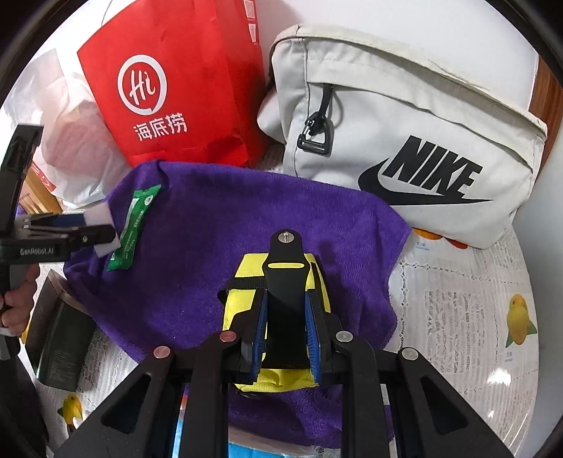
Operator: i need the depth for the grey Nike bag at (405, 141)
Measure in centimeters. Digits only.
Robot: 14.2
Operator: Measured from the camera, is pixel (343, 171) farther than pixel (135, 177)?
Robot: No.
